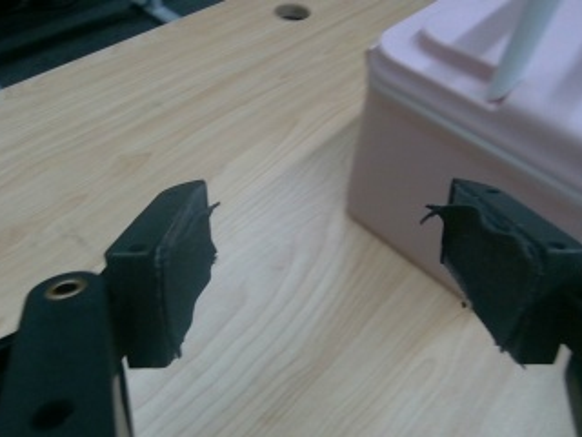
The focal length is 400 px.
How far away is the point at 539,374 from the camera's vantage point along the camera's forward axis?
25.6 cm

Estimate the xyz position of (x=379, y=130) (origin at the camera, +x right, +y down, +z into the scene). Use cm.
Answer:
(5.6, -5.6, 25.0)

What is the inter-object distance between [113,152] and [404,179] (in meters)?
0.260

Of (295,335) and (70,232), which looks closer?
(295,335)

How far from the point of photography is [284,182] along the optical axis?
1.142 ft

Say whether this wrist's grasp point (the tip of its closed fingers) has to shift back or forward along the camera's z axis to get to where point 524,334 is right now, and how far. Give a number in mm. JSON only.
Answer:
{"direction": "back", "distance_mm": 30}

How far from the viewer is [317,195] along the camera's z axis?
1.119 ft

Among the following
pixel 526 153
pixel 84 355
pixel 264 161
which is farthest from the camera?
pixel 264 161

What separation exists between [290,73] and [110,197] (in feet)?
0.790

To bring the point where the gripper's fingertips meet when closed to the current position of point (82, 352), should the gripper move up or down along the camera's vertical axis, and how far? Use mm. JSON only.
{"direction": "down", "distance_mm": 24}

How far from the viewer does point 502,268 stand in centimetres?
8.2

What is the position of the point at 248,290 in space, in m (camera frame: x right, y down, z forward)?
(-0.031, 0.052, 0.285)

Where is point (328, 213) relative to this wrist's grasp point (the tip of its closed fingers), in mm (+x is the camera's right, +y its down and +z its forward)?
(24, 1, 222)

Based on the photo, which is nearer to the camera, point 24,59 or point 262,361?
point 262,361

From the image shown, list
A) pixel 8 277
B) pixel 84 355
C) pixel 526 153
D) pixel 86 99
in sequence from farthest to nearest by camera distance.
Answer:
1. pixel 86 99
2. pixel 8 277
3. pixel 526 153
4. pixel 84 355

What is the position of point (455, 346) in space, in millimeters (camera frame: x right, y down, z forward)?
(113, 88, 266)

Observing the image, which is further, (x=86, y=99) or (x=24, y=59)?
(x=24, y=59)

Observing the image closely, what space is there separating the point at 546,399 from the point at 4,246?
1.288 ft

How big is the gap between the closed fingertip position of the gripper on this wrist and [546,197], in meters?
0.153

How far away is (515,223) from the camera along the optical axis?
0.081 meters

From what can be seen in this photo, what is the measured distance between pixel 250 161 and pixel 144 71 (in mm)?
182

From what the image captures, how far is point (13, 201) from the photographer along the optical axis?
32.4cm

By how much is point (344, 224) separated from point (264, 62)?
0.796 feet

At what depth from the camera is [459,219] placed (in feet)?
0.324

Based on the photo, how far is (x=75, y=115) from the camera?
0.390 meters

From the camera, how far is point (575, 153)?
18.0 centimetres

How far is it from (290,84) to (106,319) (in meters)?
0.409
